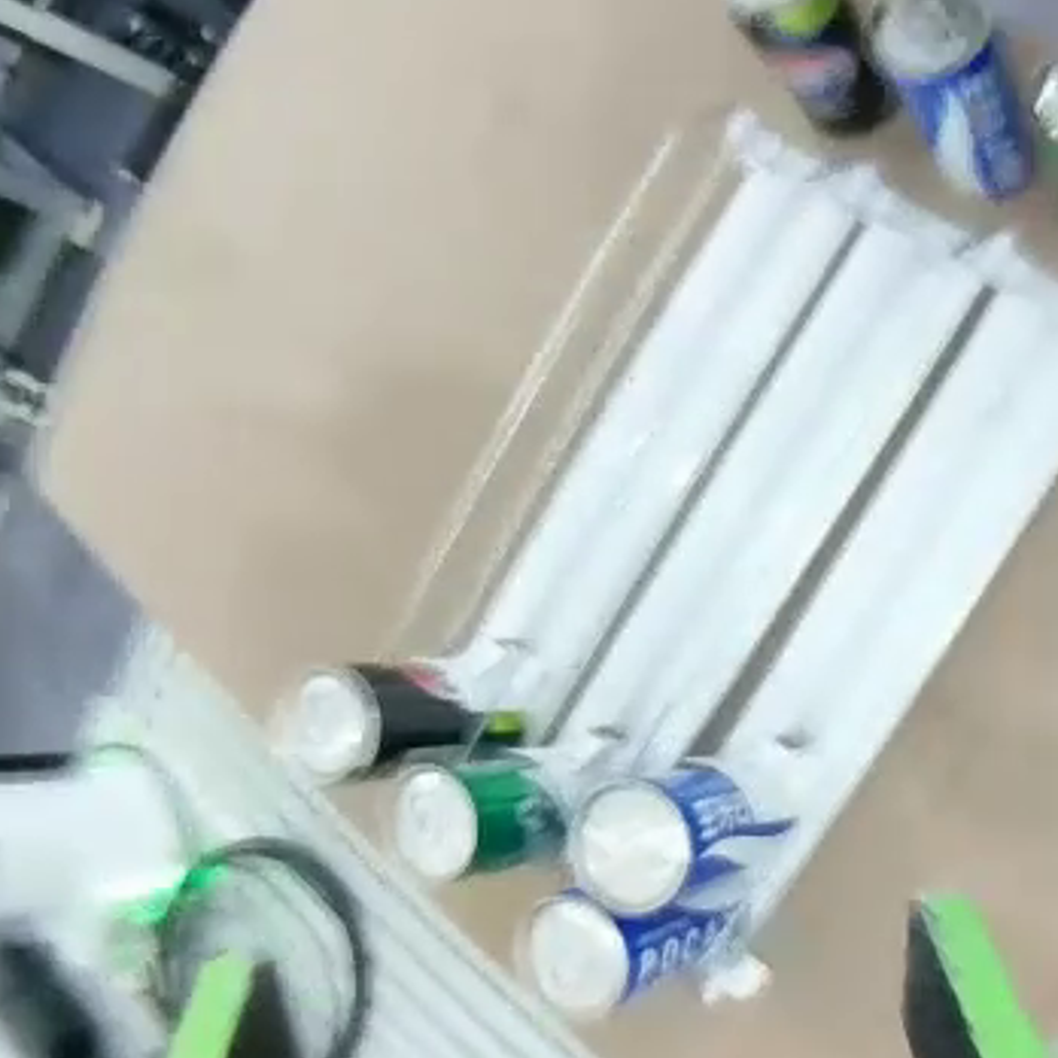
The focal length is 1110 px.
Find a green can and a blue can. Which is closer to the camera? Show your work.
Green can: at (484, 816), depth ≈ 45.4 cm
Blue can: at (655, 840), depth ≈ 41.2 cm
Comparison: 41.2 < 45.4
Closer to the camera: blue can
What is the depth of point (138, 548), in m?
0.76
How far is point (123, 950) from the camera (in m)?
0.88
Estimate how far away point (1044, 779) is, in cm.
48.5
